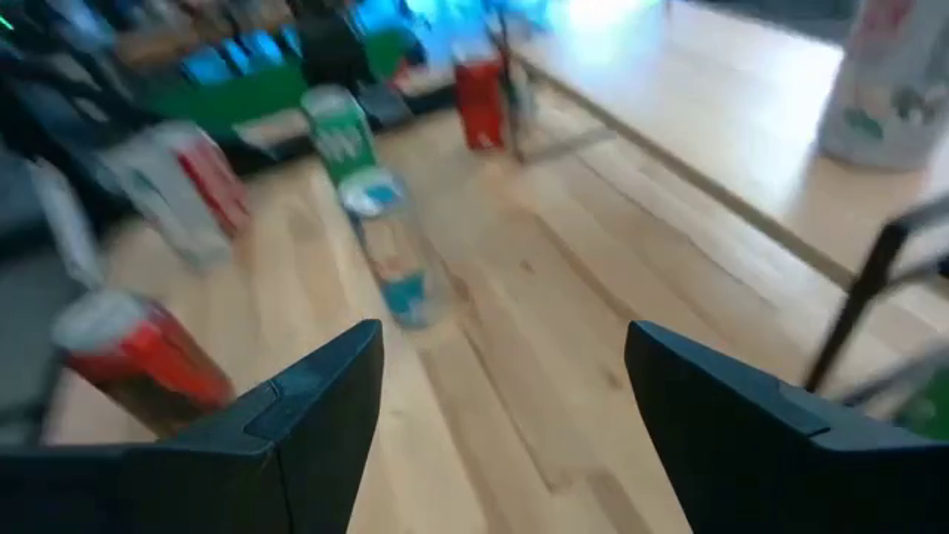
What is the longest dimension of the red can @ 479,67? Round it. Reply in plain English. Somewhere around 12 centimeters.
narrower than 3 centimeters, the red can @ 479,67? No.
The blue can @ 374,199 less wide than 3.3 centimeters? No.
